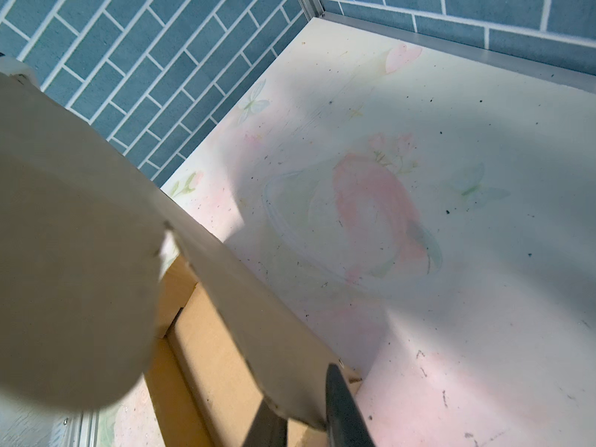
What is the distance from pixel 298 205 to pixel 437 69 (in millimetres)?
237

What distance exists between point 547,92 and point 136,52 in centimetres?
67.3

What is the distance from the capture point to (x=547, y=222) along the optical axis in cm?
19.5

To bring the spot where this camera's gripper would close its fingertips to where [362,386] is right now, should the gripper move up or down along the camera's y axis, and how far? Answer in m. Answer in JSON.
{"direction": "down", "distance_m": 0.080}

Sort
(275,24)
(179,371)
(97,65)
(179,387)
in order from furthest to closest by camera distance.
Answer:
(275,24) → (97,65) → (179,371) → (179,387)

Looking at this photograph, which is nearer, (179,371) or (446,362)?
(446,362)

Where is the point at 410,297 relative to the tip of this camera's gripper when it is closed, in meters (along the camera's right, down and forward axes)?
(0.101, 0.009, 0.133)

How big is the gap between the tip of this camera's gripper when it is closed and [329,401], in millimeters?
22

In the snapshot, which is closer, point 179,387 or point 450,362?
point 450,362

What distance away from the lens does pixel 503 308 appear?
0.613 ft

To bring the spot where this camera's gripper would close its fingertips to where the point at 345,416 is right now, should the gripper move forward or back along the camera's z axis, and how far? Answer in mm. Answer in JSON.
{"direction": "back", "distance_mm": 26}

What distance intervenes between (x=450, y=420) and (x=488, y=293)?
0.307 feet

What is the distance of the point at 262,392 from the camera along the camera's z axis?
6.9 cm

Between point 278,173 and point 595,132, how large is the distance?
0.34 meters

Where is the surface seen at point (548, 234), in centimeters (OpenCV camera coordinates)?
(19.5, 0.8, 19.1)

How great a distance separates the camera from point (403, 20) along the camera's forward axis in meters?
0.41

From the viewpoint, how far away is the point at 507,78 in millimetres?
264

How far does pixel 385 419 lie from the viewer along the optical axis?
0.641ft

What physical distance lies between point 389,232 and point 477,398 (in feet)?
0.47

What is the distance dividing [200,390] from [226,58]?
63.5 centimetres

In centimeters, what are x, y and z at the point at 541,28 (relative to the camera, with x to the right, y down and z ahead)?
(24.1, -18.2, 25.3)

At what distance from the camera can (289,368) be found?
78mm

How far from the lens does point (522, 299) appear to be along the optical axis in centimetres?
18.3

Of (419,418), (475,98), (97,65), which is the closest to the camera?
(419,418)

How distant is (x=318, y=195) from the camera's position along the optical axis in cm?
34.1

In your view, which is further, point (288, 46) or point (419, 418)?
point (288, 46)

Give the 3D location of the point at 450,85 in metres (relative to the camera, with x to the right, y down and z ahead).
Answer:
(0.180, -0.152, 0.300)
